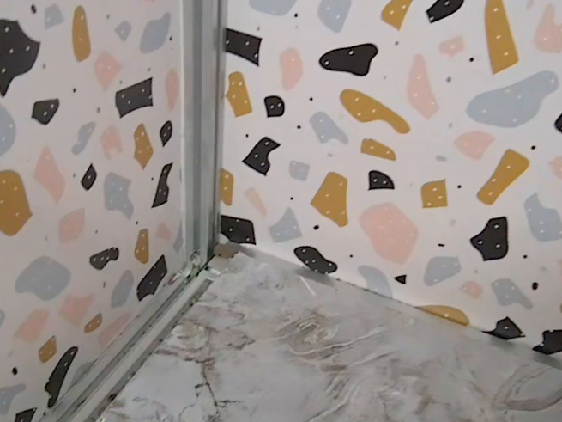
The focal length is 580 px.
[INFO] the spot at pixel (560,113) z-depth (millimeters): 495
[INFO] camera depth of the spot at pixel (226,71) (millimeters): 586
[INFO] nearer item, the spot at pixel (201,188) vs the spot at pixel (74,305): spot at pixel (74,305)
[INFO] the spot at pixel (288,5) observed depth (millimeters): 538
